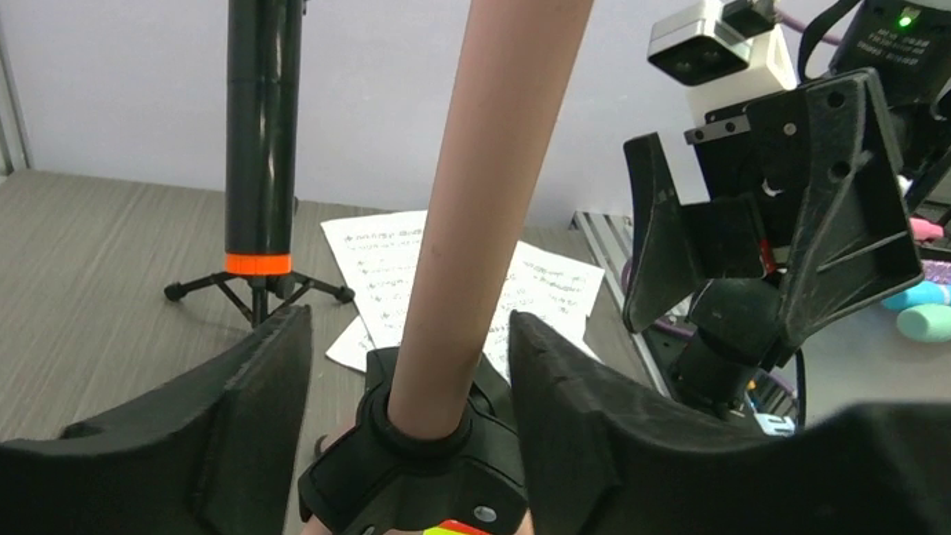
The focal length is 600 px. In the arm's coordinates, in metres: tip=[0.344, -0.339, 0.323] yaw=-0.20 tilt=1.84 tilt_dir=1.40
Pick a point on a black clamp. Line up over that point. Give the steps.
Black clamp: at (386, 483)
Spot straight below the gripper: (399, 376)
Offset right in the picture ~ -0.002 m
Offset up in the picture ~ -0.027 m
Picture right, in the arm's axes = (cos(yaw), sin(yaw)) = (cos(-0.20), sin(-0.20)) = (0.980, -0.199)
Picture up, in the arm's axes = (-sin(yaw), cos(yaw)) = (0.199, 0.980)
Move = offset right * picture right + offset up * picture up = -0.002 * (0.980, -0.199) + (-0.027) * (0.199, 0.980) = (-0.007, -0.026) m
Goal = tip + move = (0.344, -0.339) + (-0.007, -0.026) = (0.337, -0.365) m
Length of the move = sqrt((-0.007)**2 + (-0.026)**2) = 0.027 m
Lined up before the move (within 0.02 m)? 0.027 >= 0.02, so no
